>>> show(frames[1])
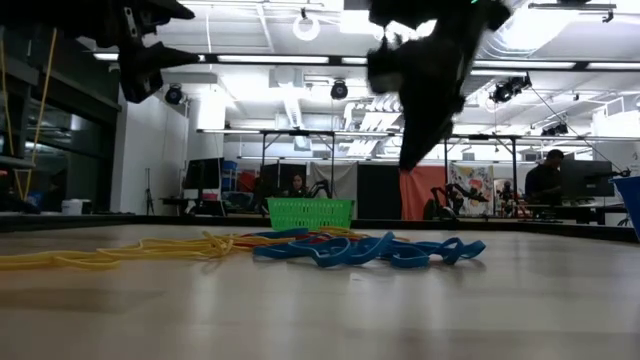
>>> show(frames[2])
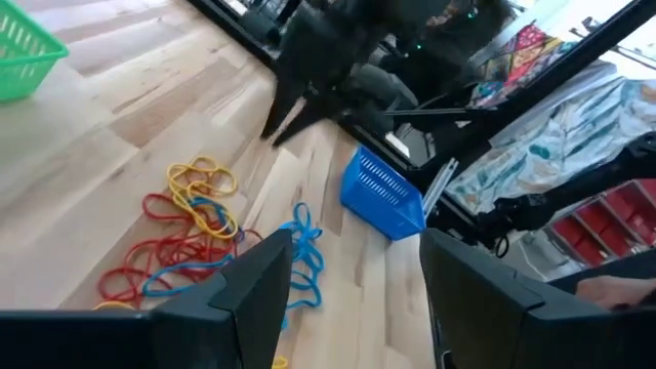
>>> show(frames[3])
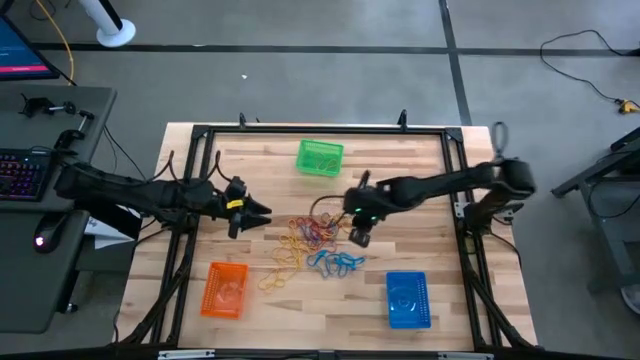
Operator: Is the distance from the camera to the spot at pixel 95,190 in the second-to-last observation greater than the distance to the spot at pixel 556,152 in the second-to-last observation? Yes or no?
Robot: no
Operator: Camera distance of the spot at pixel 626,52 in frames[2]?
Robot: 288.6 cm, roughly.
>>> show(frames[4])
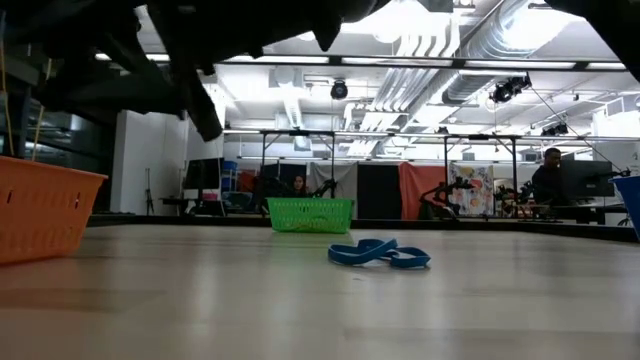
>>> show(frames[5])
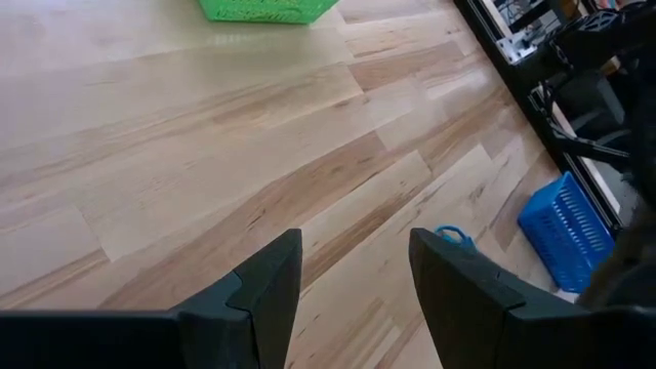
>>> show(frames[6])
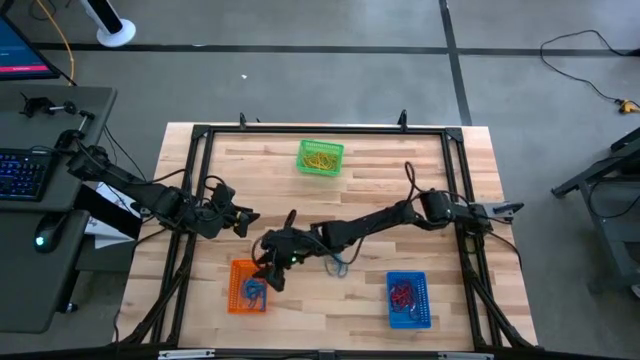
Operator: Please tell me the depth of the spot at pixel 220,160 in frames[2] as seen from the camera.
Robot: 41.4 cm from the camera.
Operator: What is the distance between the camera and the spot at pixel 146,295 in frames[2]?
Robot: Roughly 26.3 cm.
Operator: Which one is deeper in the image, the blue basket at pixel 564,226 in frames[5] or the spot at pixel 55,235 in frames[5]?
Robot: I think the blue basket at pixel 564,226 in frames[5].
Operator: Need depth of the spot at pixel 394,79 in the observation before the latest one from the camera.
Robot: It's 43.4 cm away.
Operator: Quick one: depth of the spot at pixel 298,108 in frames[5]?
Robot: Close to 32.9 cm.
